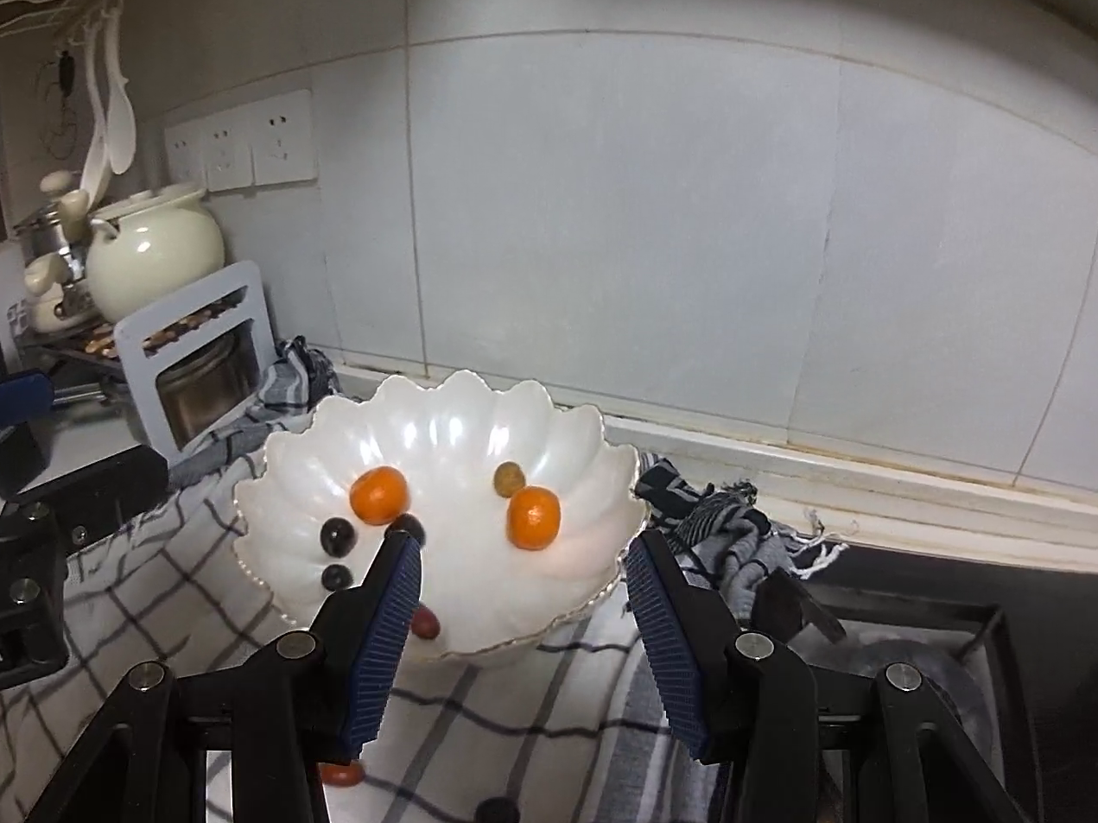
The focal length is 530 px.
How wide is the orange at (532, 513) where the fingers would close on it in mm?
36 mm
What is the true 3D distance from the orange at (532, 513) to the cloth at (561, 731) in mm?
149 mm
